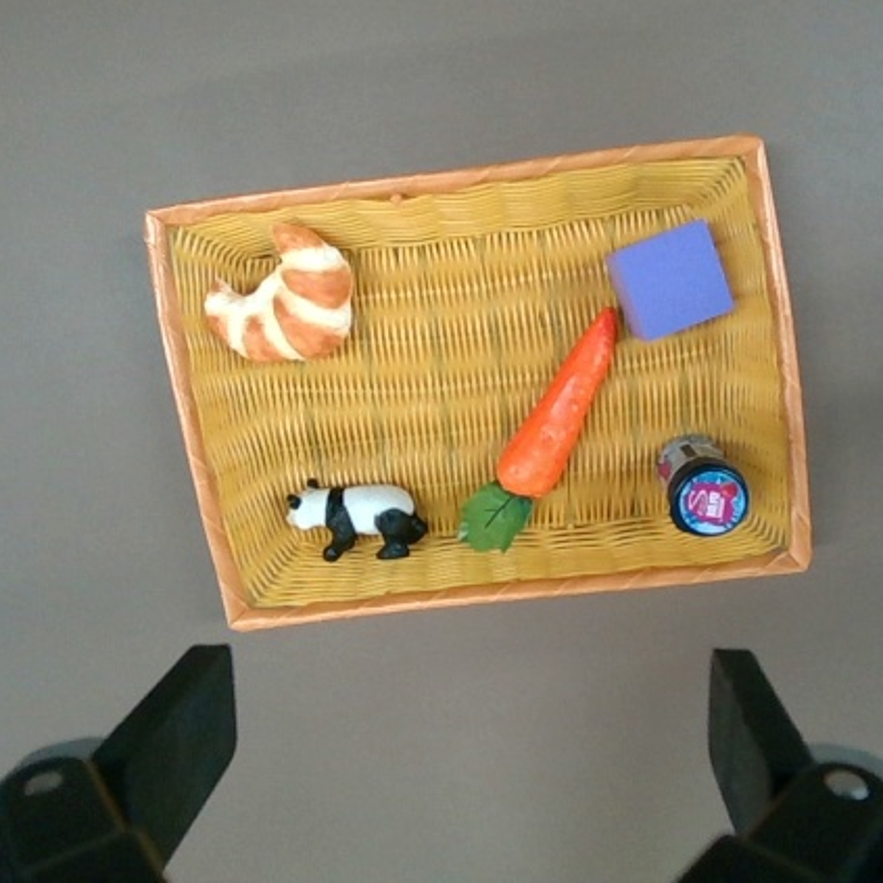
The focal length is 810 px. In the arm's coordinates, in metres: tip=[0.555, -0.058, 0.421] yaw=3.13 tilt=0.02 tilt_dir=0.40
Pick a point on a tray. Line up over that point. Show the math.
Tray: at (785, 349)
Going straight down, the gripper lands at: (520, 424)
Error right in the image ≈ 0.169 m
Error up in the image ≈ 0.051 m
Image right, in the arm's axes = (cos(yaw), sin(yaw)) = (cos(3.13), sin(3.13)) = (-1.000, 0.012)
Image up, in the arm's axes = (-sin(yaw), cos(yaw)) = (-0.012, -1.000)
Move = error right * image right + error up * image up = 0.169 * (-1.000, 0.012) + 0.051 * (-0.012, -1.000) = (-0.170, -0.049) m
Goal = tip + move = (0.555, -0.058) + (-0.170, -0.049) = (0.385, -0.107) m
Distance to move = sqrt((-0.170)^2 + (-0.049)^2) = 0.177 m
Lined up already (within 0.02 m)? 0.177 >= 0.02, so no
